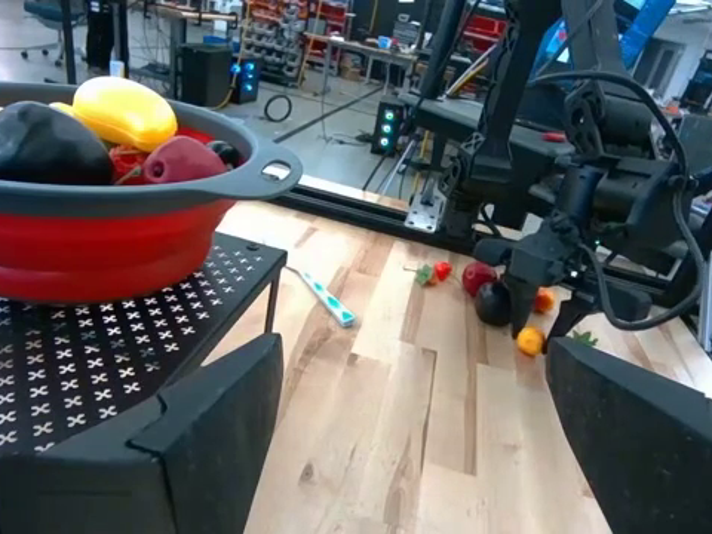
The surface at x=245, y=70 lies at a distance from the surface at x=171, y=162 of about 141 inches.
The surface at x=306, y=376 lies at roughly 14 inches from the camera.
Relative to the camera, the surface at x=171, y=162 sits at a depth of 9 inches.
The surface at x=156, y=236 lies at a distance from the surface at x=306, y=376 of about 7 inches.
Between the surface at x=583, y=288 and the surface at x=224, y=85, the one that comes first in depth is the surface at x=583, y=288.
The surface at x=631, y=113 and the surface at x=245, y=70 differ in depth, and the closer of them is the surface at x=631, y=113.
